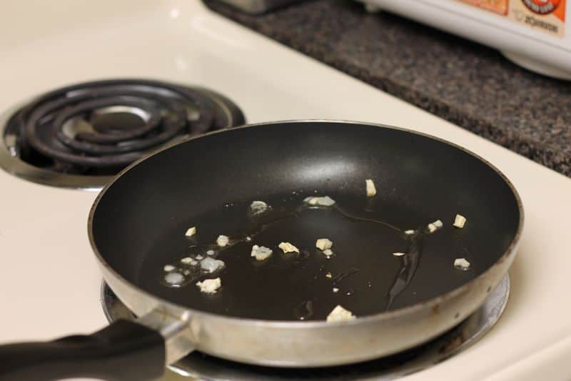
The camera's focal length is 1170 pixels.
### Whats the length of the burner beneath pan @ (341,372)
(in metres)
0.232 metres

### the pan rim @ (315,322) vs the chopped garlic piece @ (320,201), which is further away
the chopped garlic piece

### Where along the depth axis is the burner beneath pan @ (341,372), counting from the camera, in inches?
27.4 inches

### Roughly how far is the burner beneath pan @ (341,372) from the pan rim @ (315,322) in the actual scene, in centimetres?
6.7 centimetres

